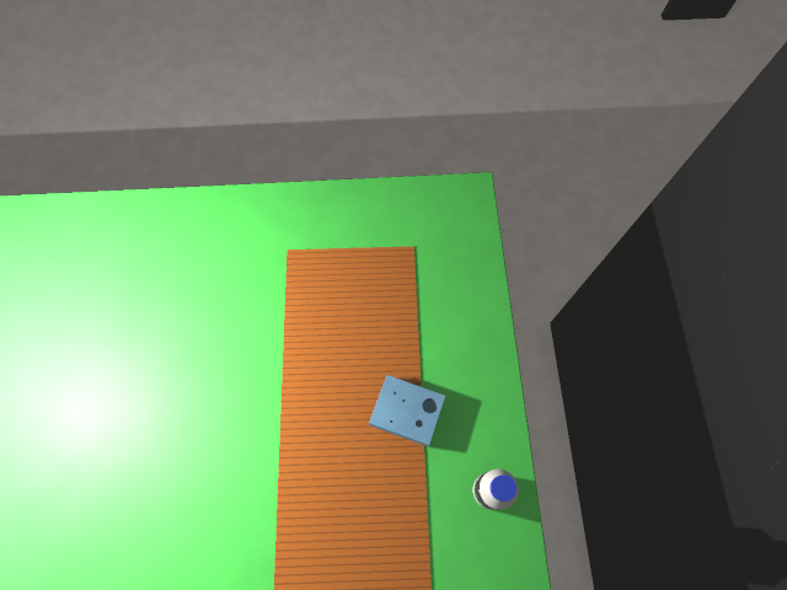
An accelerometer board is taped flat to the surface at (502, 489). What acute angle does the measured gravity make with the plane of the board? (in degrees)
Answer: roughly 89 degrees
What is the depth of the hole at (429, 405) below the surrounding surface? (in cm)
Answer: roughly 2.1 cm
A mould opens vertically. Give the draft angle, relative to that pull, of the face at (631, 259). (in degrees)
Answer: roughly 0 degrees
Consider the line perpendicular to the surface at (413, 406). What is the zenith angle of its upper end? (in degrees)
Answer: roughly 0 degrees
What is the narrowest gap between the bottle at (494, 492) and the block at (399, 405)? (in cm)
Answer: roughly 7.7 cm
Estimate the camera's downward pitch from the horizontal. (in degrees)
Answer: roughly 69 degrees
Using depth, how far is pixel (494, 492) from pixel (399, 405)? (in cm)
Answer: roughly 17.9 cm
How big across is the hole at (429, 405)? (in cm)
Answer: roughly 2.1 cm
